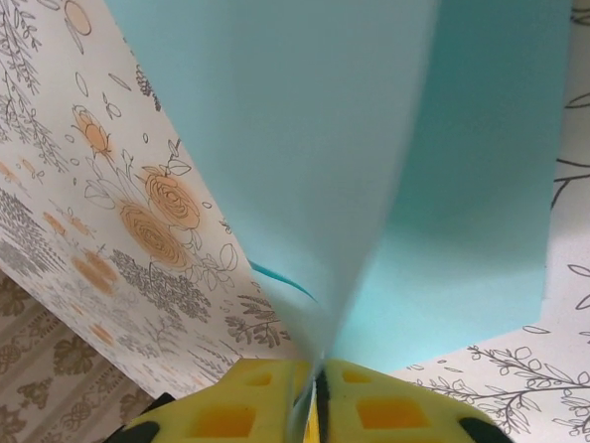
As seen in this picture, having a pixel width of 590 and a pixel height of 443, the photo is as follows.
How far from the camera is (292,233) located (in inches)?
4.74

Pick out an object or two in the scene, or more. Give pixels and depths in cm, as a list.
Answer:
- paper (378, 139): 8.2 cm

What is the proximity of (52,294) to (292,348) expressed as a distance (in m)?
0.39

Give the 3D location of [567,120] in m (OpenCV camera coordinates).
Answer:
(0.044, -0.016, 0.061)

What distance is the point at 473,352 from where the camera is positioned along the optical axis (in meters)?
0.11

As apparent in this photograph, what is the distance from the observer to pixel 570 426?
0.11 metres

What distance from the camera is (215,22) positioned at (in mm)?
85

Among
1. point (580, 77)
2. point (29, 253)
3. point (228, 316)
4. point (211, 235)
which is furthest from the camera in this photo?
point (29, 253)

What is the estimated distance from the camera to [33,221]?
11.10 inches

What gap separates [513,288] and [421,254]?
0.02 meters

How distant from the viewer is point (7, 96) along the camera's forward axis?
16.7 centimetres

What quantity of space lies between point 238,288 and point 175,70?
0.10 m

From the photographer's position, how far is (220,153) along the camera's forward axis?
0.11 meters

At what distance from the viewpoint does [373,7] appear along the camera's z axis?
0.216ft

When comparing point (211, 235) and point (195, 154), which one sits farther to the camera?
point (211, 235)

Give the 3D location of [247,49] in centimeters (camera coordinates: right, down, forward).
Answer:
(-1.0, -3.8, 8.5)

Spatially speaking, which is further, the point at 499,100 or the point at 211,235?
the point at 211,235

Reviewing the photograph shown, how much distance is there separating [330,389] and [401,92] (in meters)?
0.06
